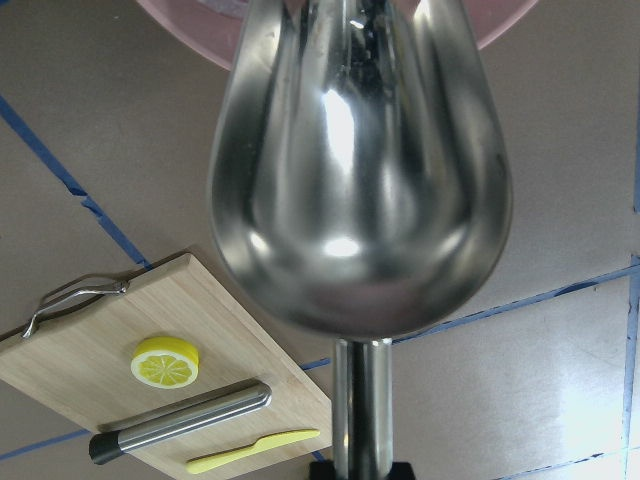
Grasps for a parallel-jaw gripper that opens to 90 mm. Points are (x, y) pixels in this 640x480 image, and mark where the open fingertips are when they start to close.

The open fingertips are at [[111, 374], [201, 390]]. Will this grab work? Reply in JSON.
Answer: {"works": false, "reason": "misses"}

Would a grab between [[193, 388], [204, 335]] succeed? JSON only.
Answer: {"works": false, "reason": "slips"}

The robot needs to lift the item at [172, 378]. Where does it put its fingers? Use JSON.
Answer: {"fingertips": [[121, 352], [210, 365]]}

